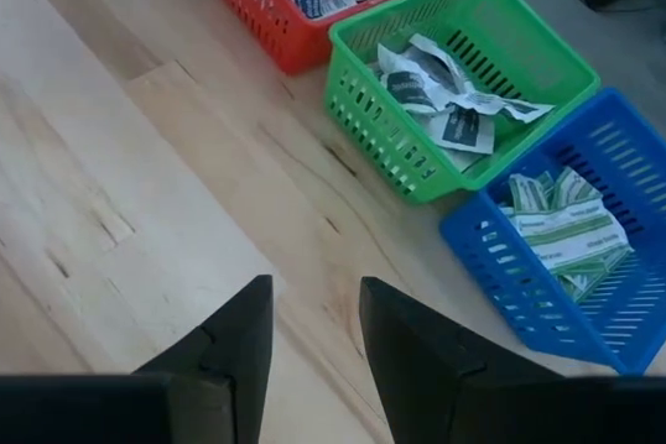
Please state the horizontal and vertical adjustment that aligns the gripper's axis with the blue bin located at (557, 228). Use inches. right by 6.4 in, down by 1.4 in
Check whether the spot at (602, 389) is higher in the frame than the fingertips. no
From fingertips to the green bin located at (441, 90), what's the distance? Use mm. 197 mm
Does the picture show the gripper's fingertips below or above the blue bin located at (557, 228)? below
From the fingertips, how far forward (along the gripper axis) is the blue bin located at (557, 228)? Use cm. 13.6 cm
